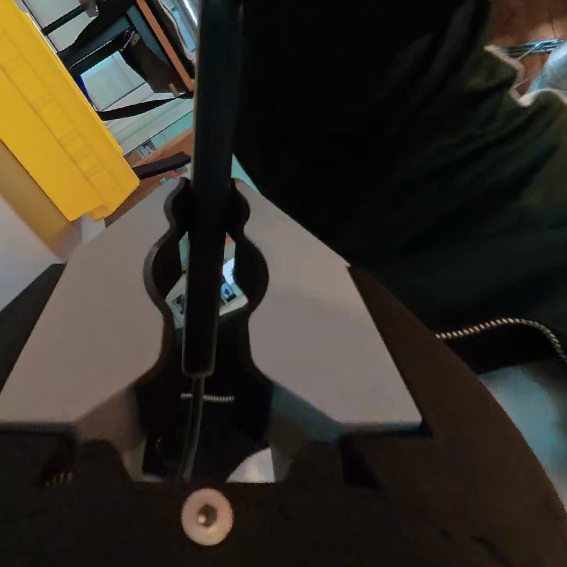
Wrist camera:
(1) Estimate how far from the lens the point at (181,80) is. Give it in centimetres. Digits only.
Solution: 170.5
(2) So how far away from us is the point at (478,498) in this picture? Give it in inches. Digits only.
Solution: 2.6
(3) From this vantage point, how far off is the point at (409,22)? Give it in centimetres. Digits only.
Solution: 16.7
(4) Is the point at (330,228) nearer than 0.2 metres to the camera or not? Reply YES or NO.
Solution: NO
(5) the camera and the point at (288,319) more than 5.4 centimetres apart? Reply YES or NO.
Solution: YES
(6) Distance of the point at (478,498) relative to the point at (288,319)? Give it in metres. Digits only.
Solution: 0.037
